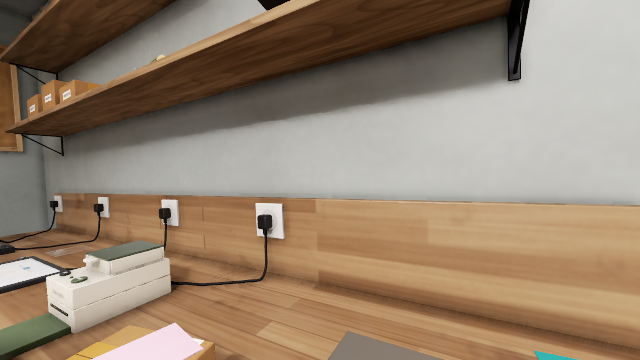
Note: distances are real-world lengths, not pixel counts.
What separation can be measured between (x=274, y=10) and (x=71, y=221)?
1531mm

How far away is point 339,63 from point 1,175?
190.7 centimetres

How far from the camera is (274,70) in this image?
22.69 inches

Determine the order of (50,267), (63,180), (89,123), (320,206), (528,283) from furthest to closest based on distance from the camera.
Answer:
(63,180) > (89,123) > (50,267) > (320,206) > (528,283)

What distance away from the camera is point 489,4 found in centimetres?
36.9

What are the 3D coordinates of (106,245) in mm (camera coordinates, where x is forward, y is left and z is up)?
(972, 812, -249)

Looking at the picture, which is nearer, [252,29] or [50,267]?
[252,29]

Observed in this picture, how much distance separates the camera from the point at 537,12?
38.2 cm

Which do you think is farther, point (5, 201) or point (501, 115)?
point (5, 201)

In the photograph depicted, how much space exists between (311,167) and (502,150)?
1.185ft

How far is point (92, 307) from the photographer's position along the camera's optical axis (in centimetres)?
43.7

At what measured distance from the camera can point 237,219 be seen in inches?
27.14

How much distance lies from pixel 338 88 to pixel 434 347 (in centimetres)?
48.5

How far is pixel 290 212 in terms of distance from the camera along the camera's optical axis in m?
0.60

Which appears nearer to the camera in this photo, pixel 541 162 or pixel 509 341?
pixel 509 341

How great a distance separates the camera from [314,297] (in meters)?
0.51

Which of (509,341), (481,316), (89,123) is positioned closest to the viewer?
(509,341)

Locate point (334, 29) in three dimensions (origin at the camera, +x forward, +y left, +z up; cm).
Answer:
(41.8, -2.4, 24.7)

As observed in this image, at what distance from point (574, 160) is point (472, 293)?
0.825ft

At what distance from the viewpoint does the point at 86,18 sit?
2.858 ft

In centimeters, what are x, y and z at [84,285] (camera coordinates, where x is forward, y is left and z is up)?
(42.9, 39.6, -17.7)

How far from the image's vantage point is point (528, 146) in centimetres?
39.5

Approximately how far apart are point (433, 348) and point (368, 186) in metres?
0.28
